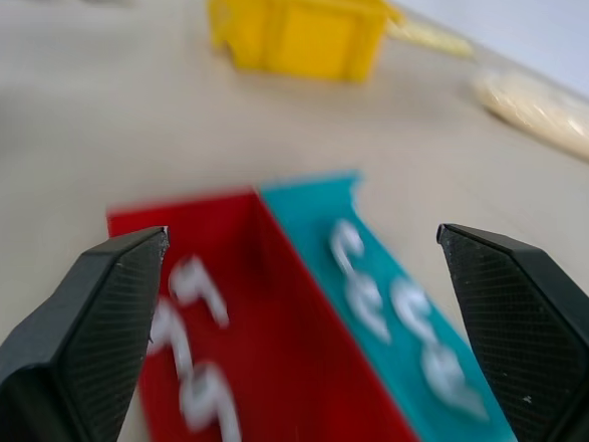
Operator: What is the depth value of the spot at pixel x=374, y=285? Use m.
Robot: about 0.201 m
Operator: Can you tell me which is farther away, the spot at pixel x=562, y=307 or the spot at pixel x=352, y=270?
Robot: the spot at pixel x=352, y=270
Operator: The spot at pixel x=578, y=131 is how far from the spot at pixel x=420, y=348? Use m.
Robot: about 0.368 m
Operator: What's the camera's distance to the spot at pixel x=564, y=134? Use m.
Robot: about 0.420 m
